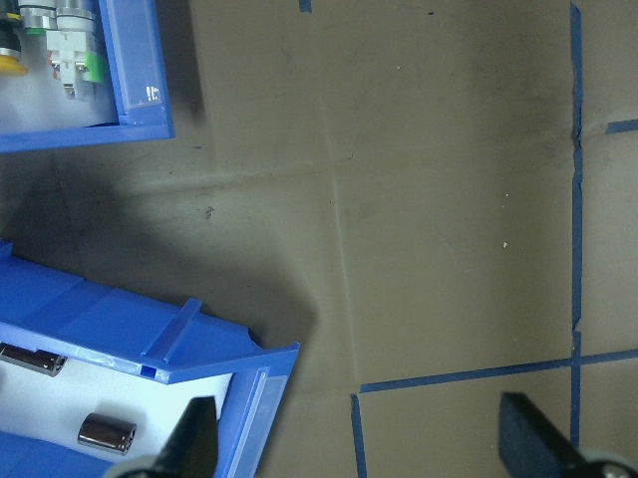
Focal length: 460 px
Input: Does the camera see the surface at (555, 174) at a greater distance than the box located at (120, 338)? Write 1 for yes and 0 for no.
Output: 1
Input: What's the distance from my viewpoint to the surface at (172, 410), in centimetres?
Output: 47.2 cm
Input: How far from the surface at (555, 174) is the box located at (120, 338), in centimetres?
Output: 41.2 cm
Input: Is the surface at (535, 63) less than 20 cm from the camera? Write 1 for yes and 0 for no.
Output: 0
